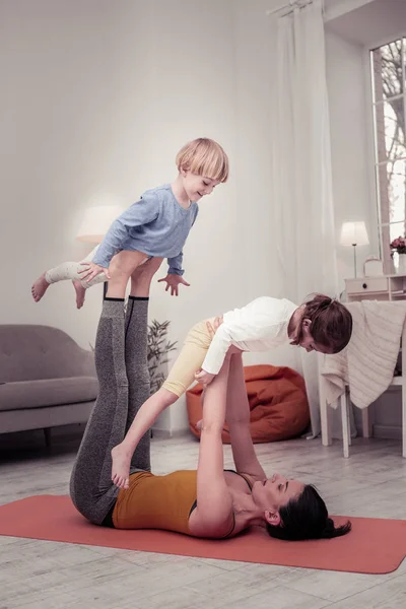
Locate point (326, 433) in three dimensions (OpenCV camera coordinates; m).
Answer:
(0.76, 0.80, 4.18)

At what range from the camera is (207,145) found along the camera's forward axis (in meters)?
2.43

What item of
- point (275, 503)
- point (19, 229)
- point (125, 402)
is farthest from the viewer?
point (19, 229)

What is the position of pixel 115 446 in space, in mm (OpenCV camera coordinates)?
(-301, 486, 2320)

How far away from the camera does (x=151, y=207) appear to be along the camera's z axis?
246cm

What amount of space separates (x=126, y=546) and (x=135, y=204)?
1176 millimetres

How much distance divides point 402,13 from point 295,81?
83 cm

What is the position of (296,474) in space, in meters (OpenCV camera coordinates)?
(0.45, 0.82, 3.26)

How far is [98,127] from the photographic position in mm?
5312

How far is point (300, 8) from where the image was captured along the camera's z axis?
15.6ft

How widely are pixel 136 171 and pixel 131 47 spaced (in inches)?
38.1

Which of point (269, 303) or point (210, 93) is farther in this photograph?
point (210, 93)

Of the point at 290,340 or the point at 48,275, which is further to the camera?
the point at 48,275

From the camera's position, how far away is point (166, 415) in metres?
4.84

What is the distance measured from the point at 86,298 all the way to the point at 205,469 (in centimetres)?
328

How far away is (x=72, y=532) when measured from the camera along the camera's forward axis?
7.60 ft

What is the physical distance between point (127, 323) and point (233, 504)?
82 cm

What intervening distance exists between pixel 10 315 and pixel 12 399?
121 cm

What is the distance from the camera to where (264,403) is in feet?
14.6

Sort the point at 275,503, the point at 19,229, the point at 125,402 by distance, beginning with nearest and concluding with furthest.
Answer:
1. the point at 275,503
2. the point at 125,402
3. the point at 19,229

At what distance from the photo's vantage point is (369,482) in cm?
302

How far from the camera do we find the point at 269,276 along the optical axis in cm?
509
